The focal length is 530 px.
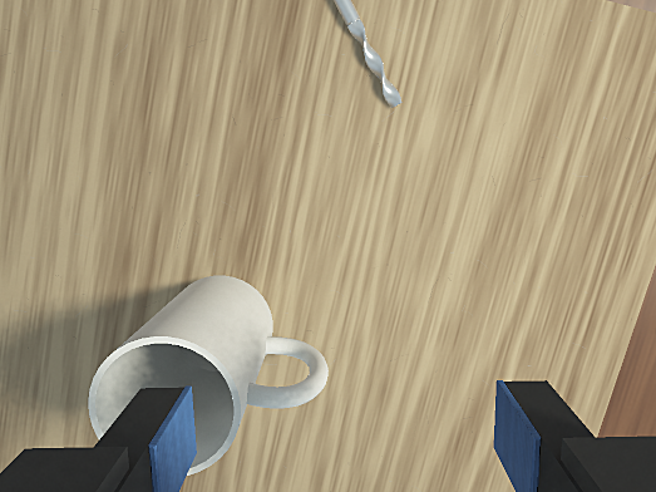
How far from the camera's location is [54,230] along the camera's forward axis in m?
0.330

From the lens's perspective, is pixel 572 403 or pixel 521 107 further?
pixel 572 403

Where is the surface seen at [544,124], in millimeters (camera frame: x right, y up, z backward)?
(130, 72, -311)

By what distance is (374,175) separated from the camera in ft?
1.048

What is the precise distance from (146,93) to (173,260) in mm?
101

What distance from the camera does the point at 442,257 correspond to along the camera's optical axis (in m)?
0.327

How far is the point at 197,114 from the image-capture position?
0.316 m

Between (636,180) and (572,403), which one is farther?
(572,403)

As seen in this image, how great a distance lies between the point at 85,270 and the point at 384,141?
0.201 m

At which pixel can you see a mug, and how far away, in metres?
[223,338], 0.246 metres

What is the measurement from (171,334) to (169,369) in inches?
3.79

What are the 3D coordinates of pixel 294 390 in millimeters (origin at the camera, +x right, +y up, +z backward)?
(-16, -68, -249)

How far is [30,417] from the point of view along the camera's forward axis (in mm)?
353

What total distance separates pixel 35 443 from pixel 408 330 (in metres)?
0.256

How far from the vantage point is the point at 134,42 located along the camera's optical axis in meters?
0.309

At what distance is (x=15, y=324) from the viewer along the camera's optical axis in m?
0.342

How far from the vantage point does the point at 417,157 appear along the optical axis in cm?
31.7
